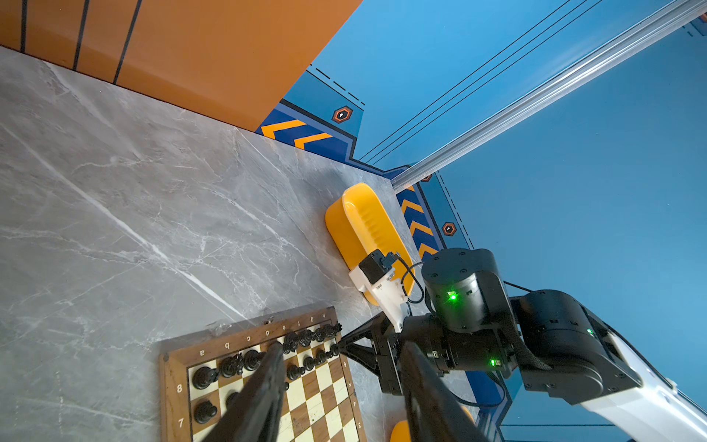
The camera is separated from the surface at column 112, row 223 by 25 centimetres.
Of the surface at column 80, row 384 and the surface at column 376, row 28, the shallower in depth is the surface at column 80, row 384.
The distance from the surface at column 376, row 28 to the surface at column 80, row 297 is 46 centimetres.
Along the camera's viewing axis, the surface at column 385, row 340 is 28 centimetres out.
The range from the camera to the surface at column 414, row 347 is 9 centimetres.
